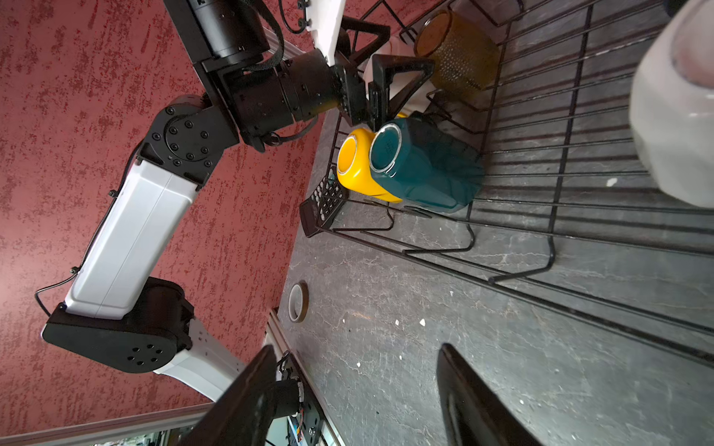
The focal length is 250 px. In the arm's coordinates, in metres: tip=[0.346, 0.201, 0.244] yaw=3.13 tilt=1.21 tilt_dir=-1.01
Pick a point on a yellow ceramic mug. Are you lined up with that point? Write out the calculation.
Yellow ceramic mug: pixel (353, 158)
Going straight down, the gripper lands at: (567, 347)
Offset right in the image ~ -0.128 m
Offset up in the image ~ 0.210 m
Image right, in the arm's axes = (cos(yaw), sin(yaw)) = (cos(3.13), sin(3.13)) = (-1.000, 0.012)
Image up, in the arm's axes = (-sin(yaw), cos(yaw)) = (-0.012, -1.000)
Move = offset right * image right + offset up * image up = -0.128 * (-1.000, 0.012) + 0.210 * (-0.012, -1.000) = (0.125, -0.212) m
Goal = tip + move = (0.346, 0.201) + (0.125, -0.212) = (0.471, -0.011) m
Distance to move = sqrt(0.125**2 + (-0.212)**2) = 0.246 m
Lined up (within 0.02 m)? 0.246 >= 0.02, so no
